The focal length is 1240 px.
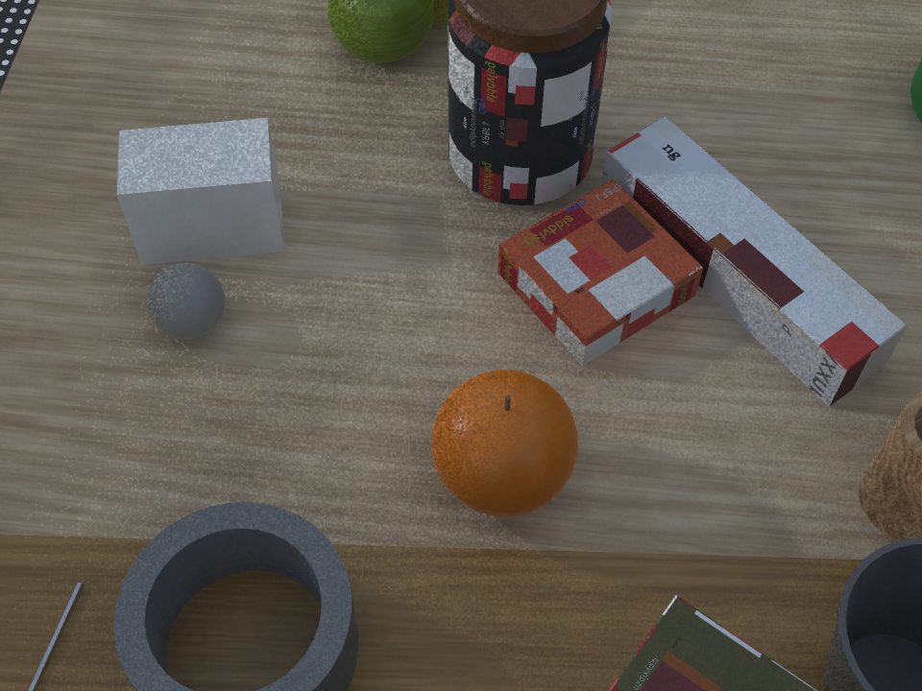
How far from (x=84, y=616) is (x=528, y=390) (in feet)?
0.77

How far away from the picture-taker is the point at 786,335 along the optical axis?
648mm

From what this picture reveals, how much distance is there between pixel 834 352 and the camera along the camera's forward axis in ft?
2.05

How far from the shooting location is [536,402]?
57.8 cm

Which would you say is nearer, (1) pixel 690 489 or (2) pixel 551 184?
(1) pixel 690 489

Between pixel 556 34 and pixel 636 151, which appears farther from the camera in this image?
pixel 636 151

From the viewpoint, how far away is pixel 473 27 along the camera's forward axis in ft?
2.05

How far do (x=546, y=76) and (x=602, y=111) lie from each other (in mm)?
140

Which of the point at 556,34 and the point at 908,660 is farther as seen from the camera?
the point at 556,34

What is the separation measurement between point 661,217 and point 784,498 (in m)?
0.17

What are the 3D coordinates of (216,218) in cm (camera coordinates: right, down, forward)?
(-13.2, -6.9, 67.3)

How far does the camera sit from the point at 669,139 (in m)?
0.70

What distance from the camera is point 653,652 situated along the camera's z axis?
42.0 cm

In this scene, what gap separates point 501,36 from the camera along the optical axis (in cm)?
61.8

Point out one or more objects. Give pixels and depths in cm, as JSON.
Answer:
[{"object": "box", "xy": [598, 271], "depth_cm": 66.4}, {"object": "block", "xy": [201, 190], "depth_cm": 65.3}]

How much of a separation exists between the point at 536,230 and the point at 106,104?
28.8cm

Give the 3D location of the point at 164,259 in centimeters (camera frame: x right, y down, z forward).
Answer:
(-16.6, -4.8, 69.8)

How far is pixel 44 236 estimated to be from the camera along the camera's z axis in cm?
71.0
